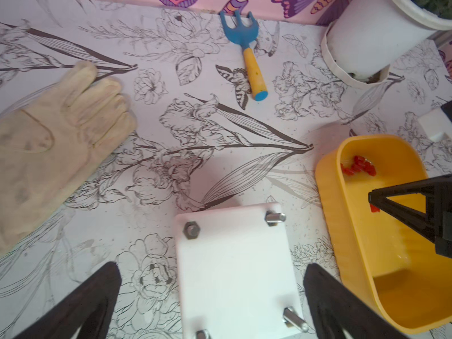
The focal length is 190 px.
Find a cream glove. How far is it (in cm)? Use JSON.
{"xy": [19, 166], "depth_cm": 24.8}
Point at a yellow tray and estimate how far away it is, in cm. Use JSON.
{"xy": [411, 284], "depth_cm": 30.7}
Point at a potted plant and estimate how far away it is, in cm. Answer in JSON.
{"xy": [377, 28], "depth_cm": 32.4}
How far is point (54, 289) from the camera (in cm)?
22.8
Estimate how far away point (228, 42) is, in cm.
37.9
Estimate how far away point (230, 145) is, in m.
0.322
